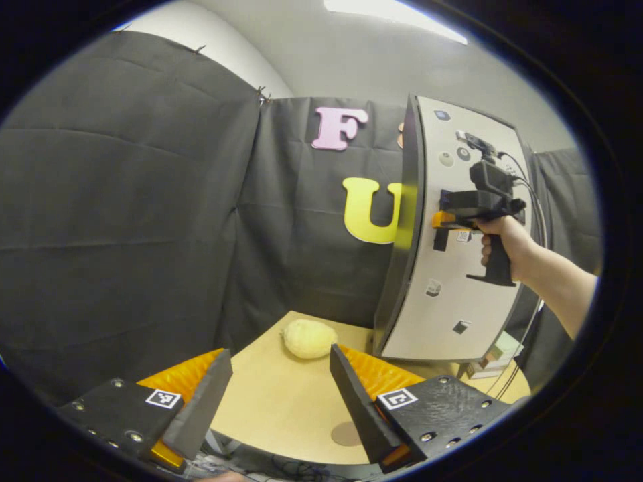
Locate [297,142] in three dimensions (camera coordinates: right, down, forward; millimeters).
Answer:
(-109, -600, 1039)

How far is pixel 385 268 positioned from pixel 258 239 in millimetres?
618

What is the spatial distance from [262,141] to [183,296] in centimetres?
97.7

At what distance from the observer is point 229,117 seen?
86.9 centimetres

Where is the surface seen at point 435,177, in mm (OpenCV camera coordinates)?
(286, -174, 452)

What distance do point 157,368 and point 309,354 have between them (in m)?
0.656

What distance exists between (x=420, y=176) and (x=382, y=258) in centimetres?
50.9

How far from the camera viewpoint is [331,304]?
959 mm

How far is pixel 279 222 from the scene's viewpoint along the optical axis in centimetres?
99.1

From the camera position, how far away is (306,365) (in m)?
0.575

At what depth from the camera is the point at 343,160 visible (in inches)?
39.73

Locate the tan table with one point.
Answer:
(282, 408)

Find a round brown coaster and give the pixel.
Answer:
[345,434]

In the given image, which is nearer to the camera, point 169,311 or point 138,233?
point 138,233

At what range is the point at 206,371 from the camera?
93 millimetres

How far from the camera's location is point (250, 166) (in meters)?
1.013

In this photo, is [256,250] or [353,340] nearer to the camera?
[353,340]

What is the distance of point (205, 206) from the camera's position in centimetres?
80.0

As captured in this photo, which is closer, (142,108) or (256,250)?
(142,108)
